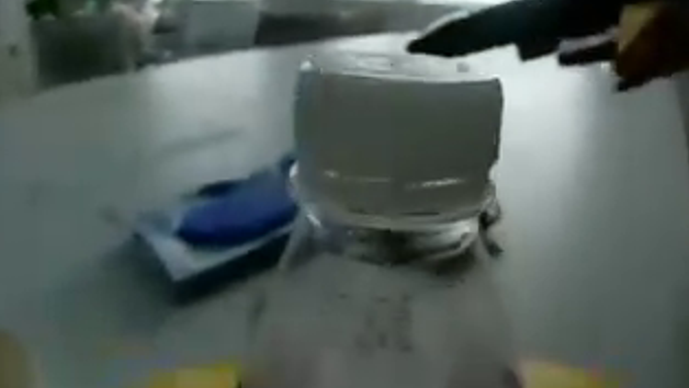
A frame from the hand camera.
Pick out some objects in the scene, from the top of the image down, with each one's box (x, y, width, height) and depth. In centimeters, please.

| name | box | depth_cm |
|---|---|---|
| chair | [31, 13, 109, 77] | 159.6 |
| blue object | [173, 158, 123, 90] | 36.1 |

